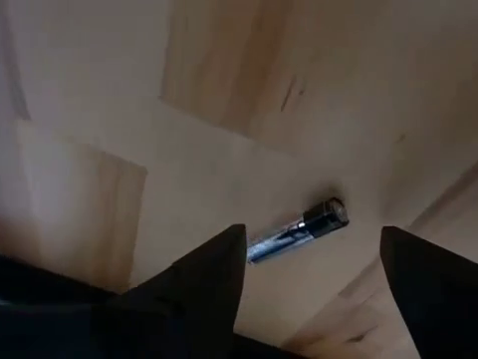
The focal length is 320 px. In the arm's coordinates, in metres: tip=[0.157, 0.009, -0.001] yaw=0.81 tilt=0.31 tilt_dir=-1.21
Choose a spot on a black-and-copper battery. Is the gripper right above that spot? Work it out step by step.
Black-and-copper battery: pixel (324, 218)
Where the gripper would land: (313, 232)
Gap right in the image ≈ 0.003 m
Gap up in the image ≈ 0.007 m
Image right, in the arm's axes = (cos(yaw), sin(yaw)) = (cos(0.81), sin(0.81)) = (0.689, 0.724)
Image up, in the arm's axes = (-sin(yaw), cos(yaw)) = (-0.724, 0.689)
Move = gap right × image right + gap up × image up = 0.003 × (0.689, 0.724) + 0.007 × (-0.724, 0.689) = (-0.003, 0.007) m
New position = tip + move = (0.157, 0.009) + (-0.003, 0.007) = (0.154, 0.016) m
Distance to move = √((-0.003)² + 0.007²) = 0.008 m
Lined up (within 0.02 m)? 0.008 < 0.02, so yes
